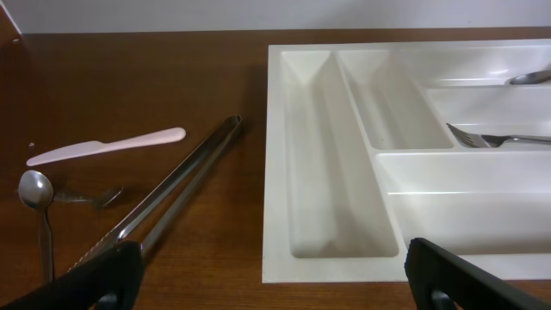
The sideways correction needed to align the end effector with the fork is 23.1 centimeters to the right.
The approach-axis offset between the TCP and the fork is 22.8 centimeters.
The along-axis distance from the fingertips to the metal spoon at x=35, y=185 works out to 15.5 centimeters.
